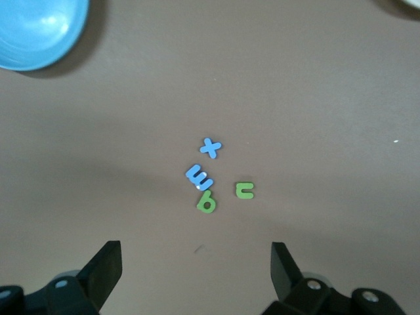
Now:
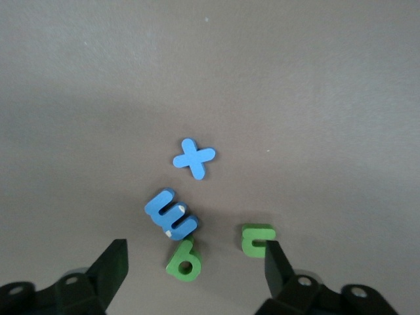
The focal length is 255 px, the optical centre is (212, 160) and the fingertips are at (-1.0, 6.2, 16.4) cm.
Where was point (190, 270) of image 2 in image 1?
[209, 206]
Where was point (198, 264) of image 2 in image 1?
[214, 203]
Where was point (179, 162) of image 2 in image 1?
[203, 150]
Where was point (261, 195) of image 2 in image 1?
[246, 166]
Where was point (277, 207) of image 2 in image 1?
[255, 172]
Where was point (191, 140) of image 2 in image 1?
[209, 138]
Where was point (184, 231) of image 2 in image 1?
[206, 185]
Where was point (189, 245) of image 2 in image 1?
[209, 193]
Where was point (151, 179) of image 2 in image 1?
[188, 159]
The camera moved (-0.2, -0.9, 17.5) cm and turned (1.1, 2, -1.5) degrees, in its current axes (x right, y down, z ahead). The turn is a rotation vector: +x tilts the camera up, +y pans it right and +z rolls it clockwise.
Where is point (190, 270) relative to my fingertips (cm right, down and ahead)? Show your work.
Same point in image 1: (209, 206)
Lens distortion: small
With the camera's turn undone = (209, 206) rotated by (-1.1, -2, 1.5) degrees = (199, 211)
Disparity in y = 211 - 270 = -59 px
Pixels from centre = 211 - 160 = 51 px
Depth = (focal length * move down - pixels from centre * move ahead) / disparity = (255 * (-0.9) - 51 * 17.5) / (-59) = (-229.5 - 892.5) / (-59) = -1122 / (-59) = 19.0 cm
Right of the camera = (x - centre x) * depth / focal length = (190 - 212) * 19.0 / 255 = -1.6 cm
Down from the camera = (y - centre y) * depth / focal length = (270 - 160) * 19.0 / 255 = 8.2 cm
From the fingertips = (right, down, depth) - fingertips = (-1.6, 8.2, 19.0) - (-1.0, 6.2, 16.4) = (-0.6, 2.0, 2.6) cm
Would closing now pinch that exact spot? no
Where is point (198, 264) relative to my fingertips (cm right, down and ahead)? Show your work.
Same point in image 1: (214, 203)
Lens distortion: small
With the camera's turn undone = (214, 203) rotated by (-1.1, -2, 1.5) degrees = (204, 208)
Disparity in y = 208 - 264 = -56 px
Pixels from centre = 208 - 160 = 48 px
Depth = (focal length * move down - pixels from centre * move ahead) / disparity = (255 * (-0.9) - 48 * 17.5) / (-56) = (-229.5 - 840) / (-56) = -1069.5 / (-56) = 19.1 cm
Right of the camera = (x - centre x) * depth / focal length = (198 - 212) * 19.1 / 255 = -1.0 cm
Down from the camera = (y - centre y) * depth / focal length = (264 - 160) * 19.1 / 255 = 7.8 cm
From the fingertips = (right, down, depth) - fingertips = (-1.0, 7.8, 19.1) - (-1.0, 6.2, 16.4) = (0.0, 1.6, 2.7) cm
Would closing now pinch that exact spot? no
